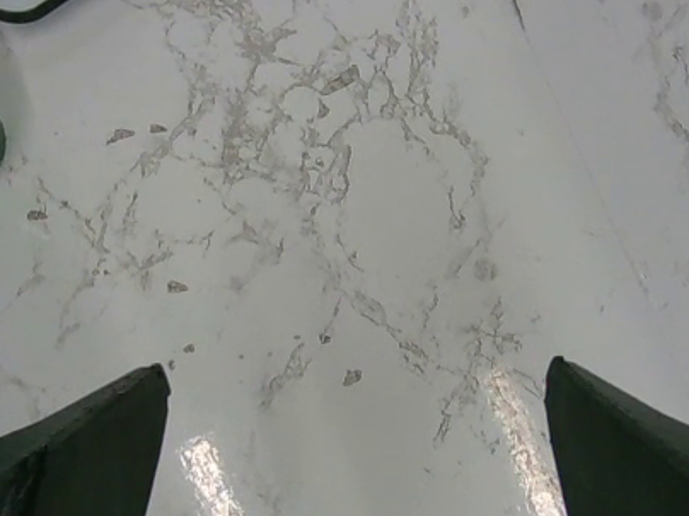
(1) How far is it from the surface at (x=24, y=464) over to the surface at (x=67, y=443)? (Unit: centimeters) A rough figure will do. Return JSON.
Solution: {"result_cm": 1}
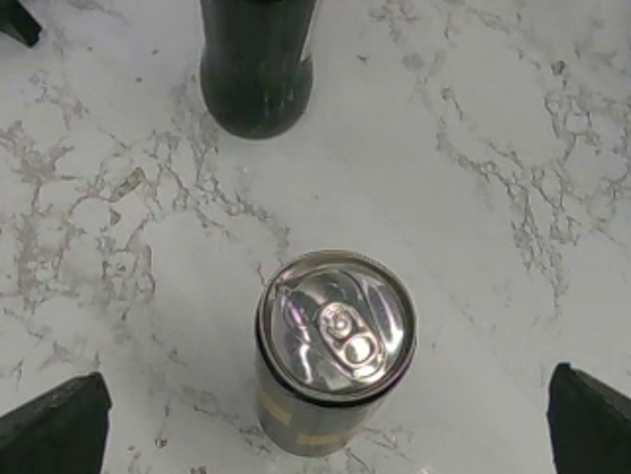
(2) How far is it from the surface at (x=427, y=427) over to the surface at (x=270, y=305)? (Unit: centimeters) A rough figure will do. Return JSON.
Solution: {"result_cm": 17}
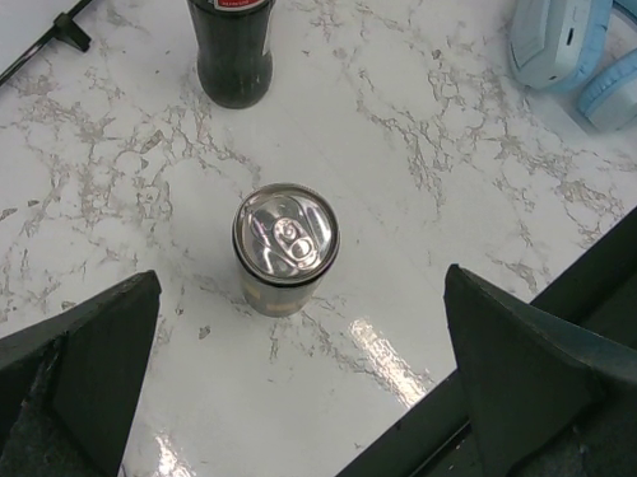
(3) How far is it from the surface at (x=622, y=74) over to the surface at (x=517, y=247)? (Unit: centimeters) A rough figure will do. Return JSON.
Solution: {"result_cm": 16}
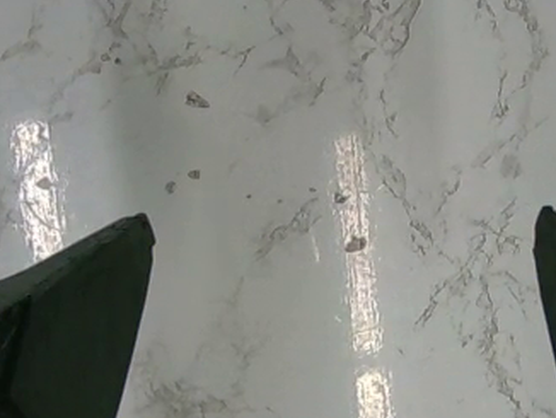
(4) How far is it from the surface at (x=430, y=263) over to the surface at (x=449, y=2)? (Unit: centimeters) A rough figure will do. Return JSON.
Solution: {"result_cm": 13}
